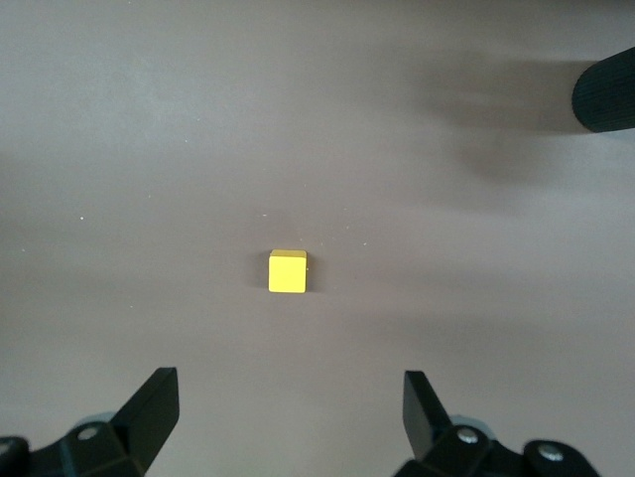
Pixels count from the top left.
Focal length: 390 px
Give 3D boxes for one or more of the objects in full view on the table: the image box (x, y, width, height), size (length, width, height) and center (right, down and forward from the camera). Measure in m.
yellow cube: [269, 249, 38, 44]; [0.051, 0.050, 0.051]; [-0.040, 0.043, 0.544] m

